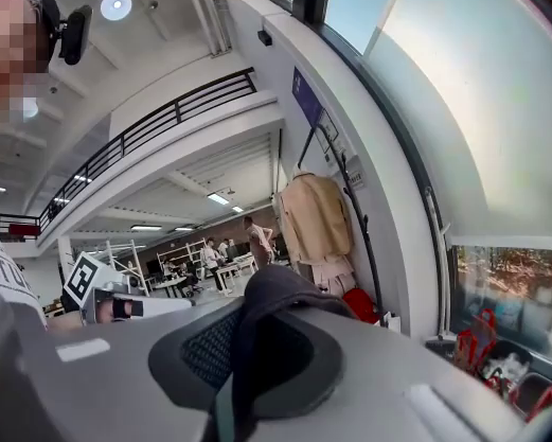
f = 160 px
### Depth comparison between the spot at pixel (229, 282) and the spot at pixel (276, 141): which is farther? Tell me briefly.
The spot at pixel (229, 282) is the more distant one.

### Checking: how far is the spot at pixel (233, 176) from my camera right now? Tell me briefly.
Its depth is about 3.86 m.

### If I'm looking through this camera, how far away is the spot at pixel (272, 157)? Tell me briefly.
Looks like 3.46 m.

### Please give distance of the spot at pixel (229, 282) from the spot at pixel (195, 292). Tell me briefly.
About 1.40 m, straight-line.

